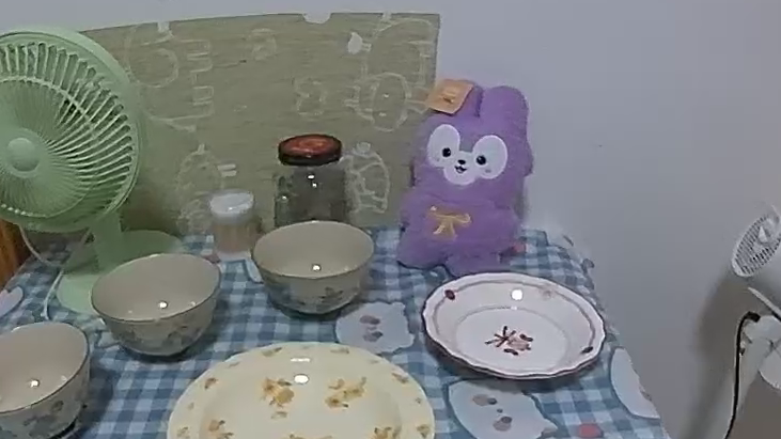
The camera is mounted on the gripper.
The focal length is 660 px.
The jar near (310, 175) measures 74 mm across.
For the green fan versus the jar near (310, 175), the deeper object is the jar.
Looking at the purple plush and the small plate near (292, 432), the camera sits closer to the small plate.
